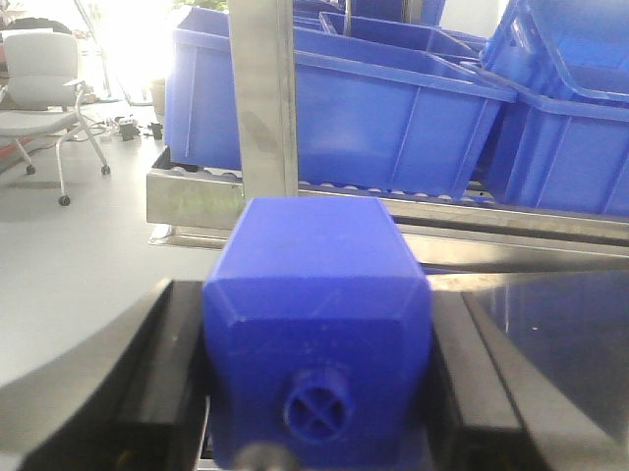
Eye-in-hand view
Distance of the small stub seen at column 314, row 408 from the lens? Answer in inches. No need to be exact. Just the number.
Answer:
3
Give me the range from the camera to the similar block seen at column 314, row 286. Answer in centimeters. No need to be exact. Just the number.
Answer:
8
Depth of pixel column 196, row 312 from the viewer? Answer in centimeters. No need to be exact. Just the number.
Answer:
10
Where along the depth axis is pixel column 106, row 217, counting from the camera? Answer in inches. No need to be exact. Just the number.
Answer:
90
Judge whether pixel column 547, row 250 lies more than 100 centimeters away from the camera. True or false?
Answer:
False
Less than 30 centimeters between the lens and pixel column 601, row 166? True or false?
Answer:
False
